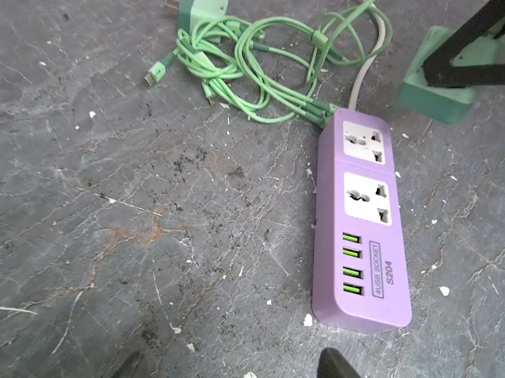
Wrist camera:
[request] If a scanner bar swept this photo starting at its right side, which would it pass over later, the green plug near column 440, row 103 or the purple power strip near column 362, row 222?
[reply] The purple power strip
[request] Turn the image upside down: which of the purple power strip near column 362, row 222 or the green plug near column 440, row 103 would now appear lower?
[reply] The green plug
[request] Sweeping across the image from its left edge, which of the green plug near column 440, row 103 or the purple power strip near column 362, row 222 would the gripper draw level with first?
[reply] The purple power strip
